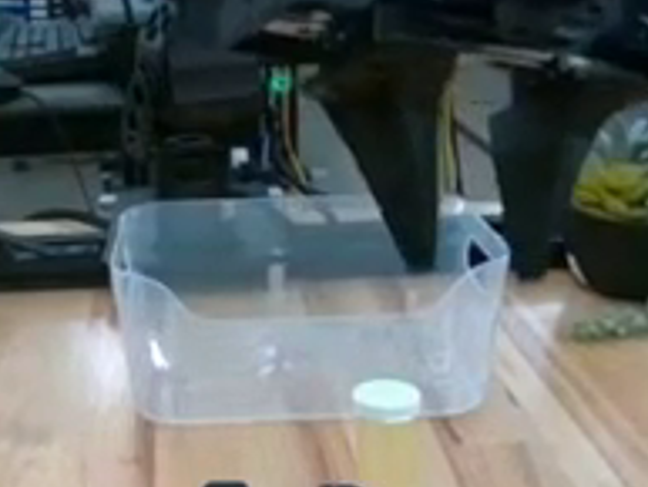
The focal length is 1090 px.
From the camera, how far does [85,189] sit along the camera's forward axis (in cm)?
99.1

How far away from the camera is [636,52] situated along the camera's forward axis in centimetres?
40.7

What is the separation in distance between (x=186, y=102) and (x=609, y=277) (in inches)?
11.29

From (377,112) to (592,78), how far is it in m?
0.079

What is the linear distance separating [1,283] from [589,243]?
387 mm

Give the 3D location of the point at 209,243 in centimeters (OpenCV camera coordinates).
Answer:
(-6.9, 0.1, 64.7)

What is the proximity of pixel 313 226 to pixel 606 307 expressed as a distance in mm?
194

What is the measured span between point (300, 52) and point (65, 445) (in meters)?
0.234

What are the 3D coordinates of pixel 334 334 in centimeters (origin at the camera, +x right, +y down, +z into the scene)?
(0.3, 4.4, 52.8)

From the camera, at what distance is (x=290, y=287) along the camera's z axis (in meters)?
0.663

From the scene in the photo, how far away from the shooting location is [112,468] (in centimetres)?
49.1

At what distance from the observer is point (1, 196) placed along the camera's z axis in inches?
39.62

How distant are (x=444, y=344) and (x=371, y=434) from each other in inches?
2.95

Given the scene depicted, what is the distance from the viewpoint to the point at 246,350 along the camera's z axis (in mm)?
526

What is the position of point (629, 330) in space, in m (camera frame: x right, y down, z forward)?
(0.176, 0.053, 0.663)

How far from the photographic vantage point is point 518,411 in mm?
558

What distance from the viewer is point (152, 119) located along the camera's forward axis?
2.332 feet

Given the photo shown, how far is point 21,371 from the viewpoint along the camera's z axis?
0.600 metres
